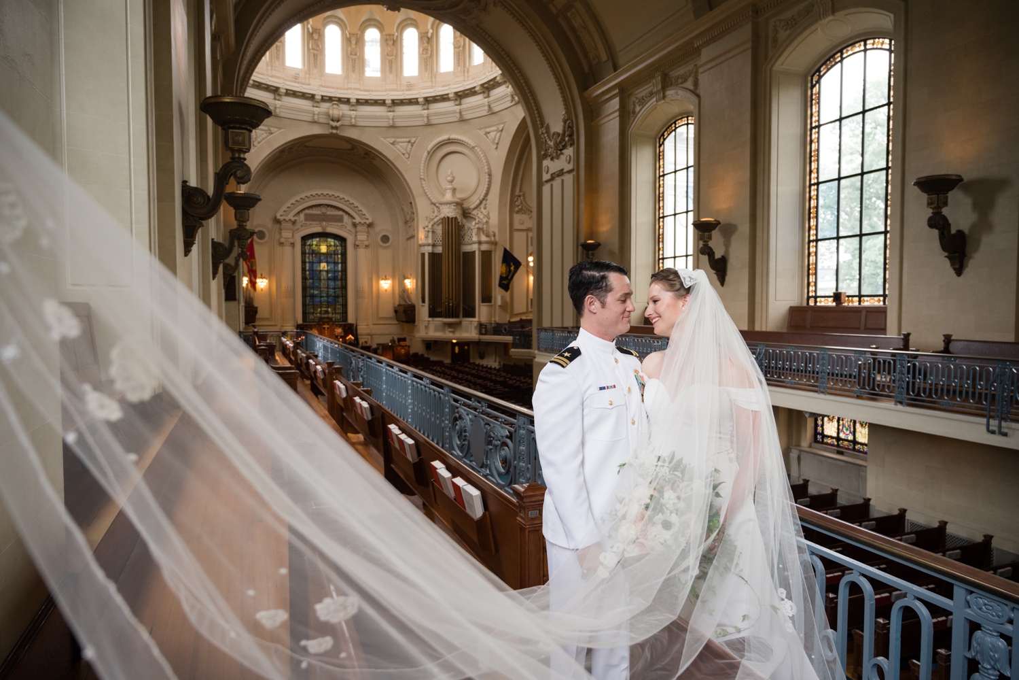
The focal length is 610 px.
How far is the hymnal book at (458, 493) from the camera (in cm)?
389.6
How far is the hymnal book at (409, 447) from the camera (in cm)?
489.1
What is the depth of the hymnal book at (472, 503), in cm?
358.8
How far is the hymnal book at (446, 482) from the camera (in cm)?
407.8
